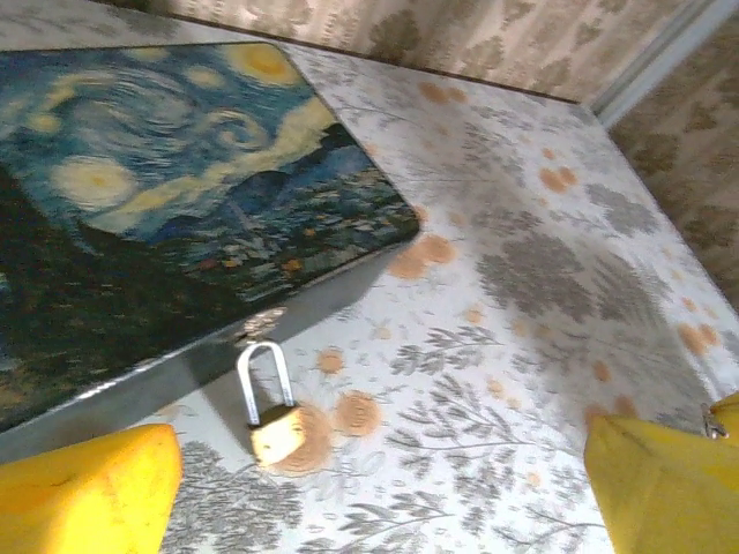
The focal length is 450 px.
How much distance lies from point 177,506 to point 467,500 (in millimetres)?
175

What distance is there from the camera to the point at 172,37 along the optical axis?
40.2 centimetres

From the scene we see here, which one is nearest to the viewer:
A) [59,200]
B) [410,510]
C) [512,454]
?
[59,200]

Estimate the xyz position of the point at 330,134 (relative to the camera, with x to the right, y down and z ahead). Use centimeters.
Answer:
(-2.7, -9.2, 28.8)

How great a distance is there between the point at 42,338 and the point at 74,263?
3.3cm

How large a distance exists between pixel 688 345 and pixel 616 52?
0.451 metres

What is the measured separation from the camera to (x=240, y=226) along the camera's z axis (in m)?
0.223

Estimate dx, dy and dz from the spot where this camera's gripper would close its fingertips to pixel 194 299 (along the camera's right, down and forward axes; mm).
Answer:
(-79, -25, 100)

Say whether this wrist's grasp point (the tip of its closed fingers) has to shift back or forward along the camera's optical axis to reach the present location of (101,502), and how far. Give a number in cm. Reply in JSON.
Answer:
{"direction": "back", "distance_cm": 2.3}

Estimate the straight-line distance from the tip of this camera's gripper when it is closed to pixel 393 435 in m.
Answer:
0.210

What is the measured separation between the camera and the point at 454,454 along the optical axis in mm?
304

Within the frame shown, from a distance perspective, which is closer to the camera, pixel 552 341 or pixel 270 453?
pixel 270 453

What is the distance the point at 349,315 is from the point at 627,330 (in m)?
0.311

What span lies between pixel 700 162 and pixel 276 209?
26.96 inches

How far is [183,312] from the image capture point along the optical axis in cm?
18.9

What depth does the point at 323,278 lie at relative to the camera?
228mm

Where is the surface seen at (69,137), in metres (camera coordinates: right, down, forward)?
(-0.142, -0.065, 0.208)

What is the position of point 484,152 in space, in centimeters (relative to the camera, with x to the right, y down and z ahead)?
(12.9, -14.5, 52.2)

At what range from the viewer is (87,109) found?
0.220 meters

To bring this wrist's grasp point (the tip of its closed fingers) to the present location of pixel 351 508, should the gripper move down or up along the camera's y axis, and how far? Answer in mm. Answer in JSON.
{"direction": "down", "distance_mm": 99}

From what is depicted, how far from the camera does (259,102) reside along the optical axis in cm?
27.5

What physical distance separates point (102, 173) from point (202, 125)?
0.206 feet

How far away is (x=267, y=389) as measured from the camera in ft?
0.897

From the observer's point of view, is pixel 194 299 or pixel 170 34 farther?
pixel 170 34

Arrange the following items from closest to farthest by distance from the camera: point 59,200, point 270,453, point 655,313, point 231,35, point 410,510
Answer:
1. point 59,200
2. point 270,453
3. point 410,510
4. point 231,35
5. point 655,313

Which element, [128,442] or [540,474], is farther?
[540,474]

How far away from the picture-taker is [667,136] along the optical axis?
68.8 cm
